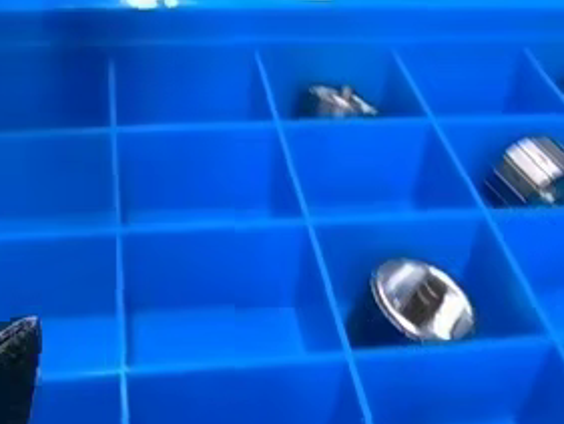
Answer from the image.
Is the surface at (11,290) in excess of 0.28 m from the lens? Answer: no
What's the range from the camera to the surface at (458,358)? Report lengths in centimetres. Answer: 19.7 cm
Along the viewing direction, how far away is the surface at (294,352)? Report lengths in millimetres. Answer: 228 mm
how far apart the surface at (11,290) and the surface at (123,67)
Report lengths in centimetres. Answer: 9.8 cm
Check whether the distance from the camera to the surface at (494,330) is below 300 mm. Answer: yes
